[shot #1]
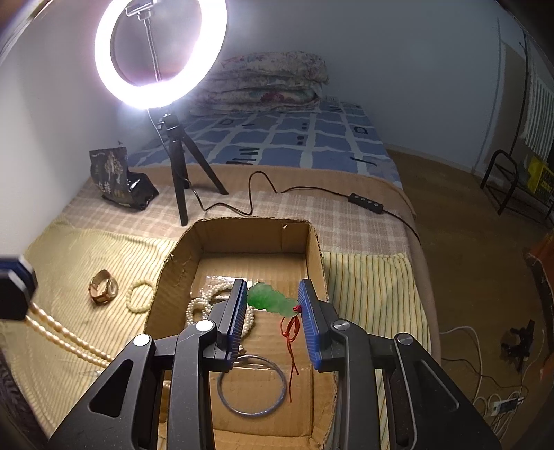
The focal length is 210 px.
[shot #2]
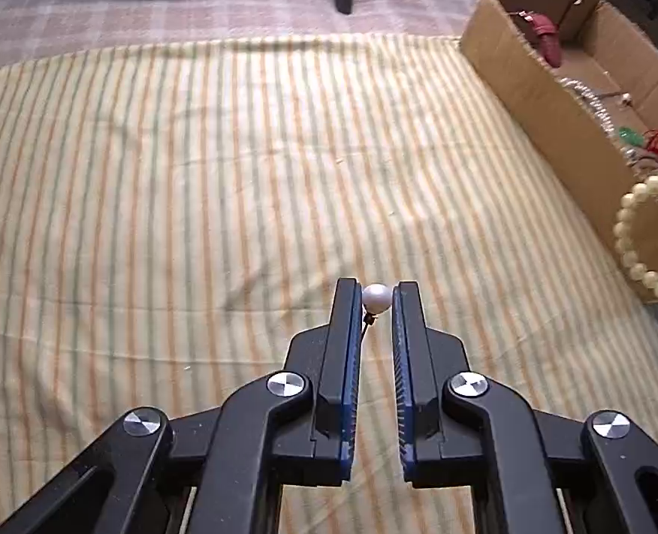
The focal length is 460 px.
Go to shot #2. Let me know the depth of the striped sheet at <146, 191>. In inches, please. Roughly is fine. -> 9
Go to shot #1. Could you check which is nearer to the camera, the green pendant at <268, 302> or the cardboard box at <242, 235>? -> green pendant
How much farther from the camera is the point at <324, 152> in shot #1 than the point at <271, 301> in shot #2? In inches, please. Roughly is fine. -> 14
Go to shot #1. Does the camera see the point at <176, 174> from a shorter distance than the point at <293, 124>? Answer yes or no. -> yes
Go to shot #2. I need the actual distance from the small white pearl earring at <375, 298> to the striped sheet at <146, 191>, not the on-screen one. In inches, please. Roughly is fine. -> 6
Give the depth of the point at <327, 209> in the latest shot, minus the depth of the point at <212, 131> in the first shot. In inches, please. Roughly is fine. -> -21
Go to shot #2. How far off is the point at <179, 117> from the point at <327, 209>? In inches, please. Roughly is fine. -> 4
